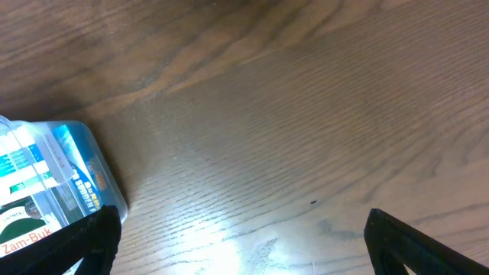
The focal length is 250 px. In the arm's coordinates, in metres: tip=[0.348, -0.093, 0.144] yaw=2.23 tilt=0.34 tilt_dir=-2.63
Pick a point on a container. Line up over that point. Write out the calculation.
Container: pixel (58, 184)
Going straight down, the gripper lands at: (234, 156)
Offset right in the image ≈ -0.140 m
Offset up in the image ≈ -0.014 m
Image right, in the arm's axes = (cos(yaw), sin(yaw)) = (cos(2.23), sin(2.23)) = (-0.612, 0.790)
Image up, in the arm's axes = (-sin(yaw), cos(yaw)) = (-0.790, -0.612)
Move = offset right · image right + offset up · image up = -0.140 · (-0.612, 0.790) + (-0.014) · (-0.790, -0.612) = (0.097, -0.102) m
New position = tip + move = (0.348, -0.093) + (0.097, -0.102) = (0.445, -0.195) m
Distance to move = √(0.097² + (-0.102)²) = 0.141 m
Lined up already (within 0.02 m)? 0.141 ≥ 0.02, so no
